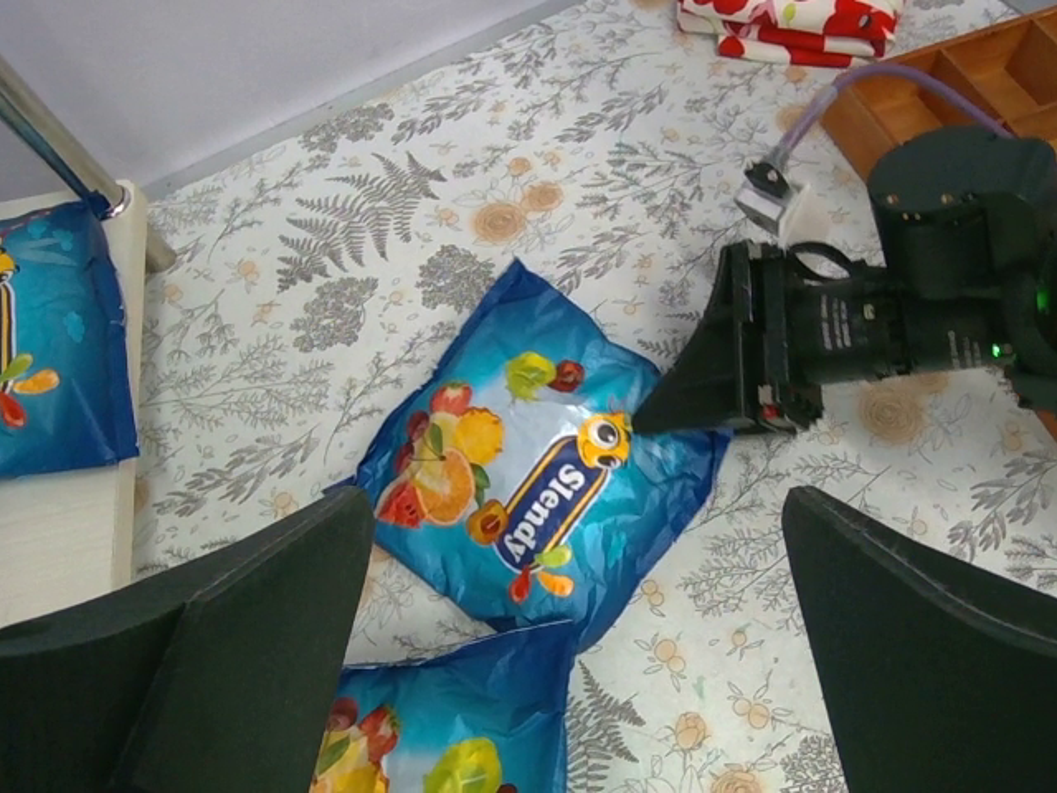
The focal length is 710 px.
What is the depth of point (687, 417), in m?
0.407
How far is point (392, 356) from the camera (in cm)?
49.6
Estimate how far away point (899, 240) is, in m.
0.306
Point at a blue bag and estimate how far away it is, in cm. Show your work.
Location: (537, 508)
Edges: (443, 594), (631, 351)
Span in pixels = √((631 − 443)² + (594 − 351)²) = 307 px
Physical span ≈ 18.5 cm
Distance from the camera = focal length × physical span ÷ span in pixels = 710 × 18.5 ÷ 307 = 42.8 cm
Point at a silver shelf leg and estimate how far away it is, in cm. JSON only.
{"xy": [60, 149], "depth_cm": 43.4}
